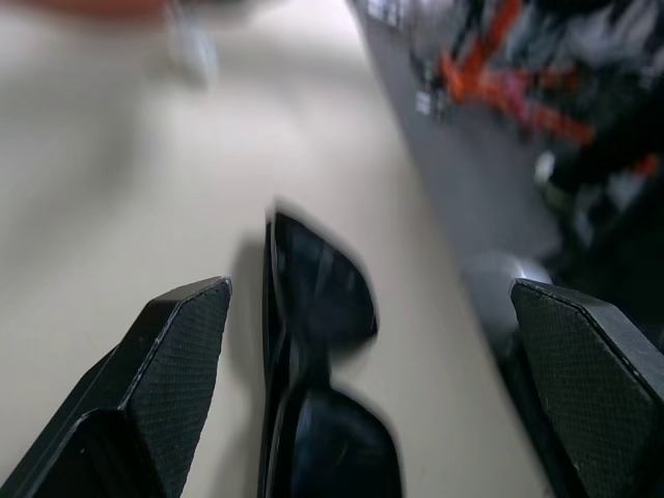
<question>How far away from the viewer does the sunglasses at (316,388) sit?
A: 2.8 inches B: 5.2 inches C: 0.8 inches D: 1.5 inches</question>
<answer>B</answer>
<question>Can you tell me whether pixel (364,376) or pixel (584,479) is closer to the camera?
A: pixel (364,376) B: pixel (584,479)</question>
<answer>B</answer>
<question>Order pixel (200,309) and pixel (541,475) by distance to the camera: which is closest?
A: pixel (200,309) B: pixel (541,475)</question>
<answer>A</answer>
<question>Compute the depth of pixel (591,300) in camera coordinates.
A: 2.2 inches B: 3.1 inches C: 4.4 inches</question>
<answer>B</answer>
